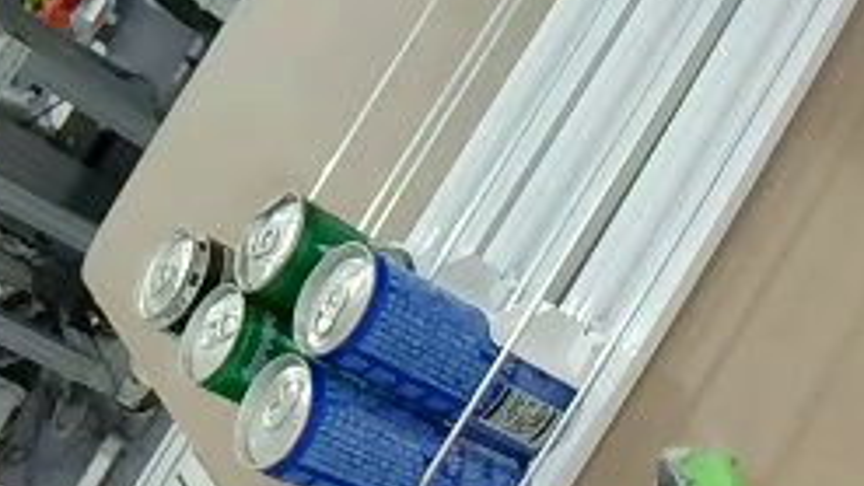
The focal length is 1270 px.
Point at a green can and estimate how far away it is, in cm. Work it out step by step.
Position in the image: (236, 340)
Opposite edges: (195, 380), (266, 308)
Size in the image = sqrt((266 - 195)^2 + (380 - 308)^2) = 101 px
True size: about 4.9 cm
Depth = focal length * true size / size in the image = 1270 * 4.9 / 101 = 61.6 cm
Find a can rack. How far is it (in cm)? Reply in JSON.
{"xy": [571, 211], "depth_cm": 65.7}
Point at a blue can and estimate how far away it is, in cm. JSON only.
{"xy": [320, 435], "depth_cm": 51.3}
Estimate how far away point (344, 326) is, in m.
0.515
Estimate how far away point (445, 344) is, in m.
0.535
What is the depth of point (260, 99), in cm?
103.1
